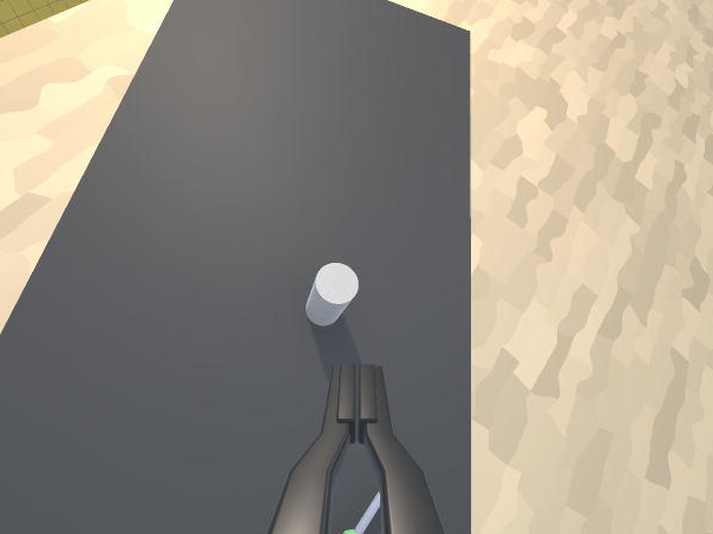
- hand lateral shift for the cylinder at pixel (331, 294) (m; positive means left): 0.013
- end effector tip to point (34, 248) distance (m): 0.197
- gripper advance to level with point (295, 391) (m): 0.039
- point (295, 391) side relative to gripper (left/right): left
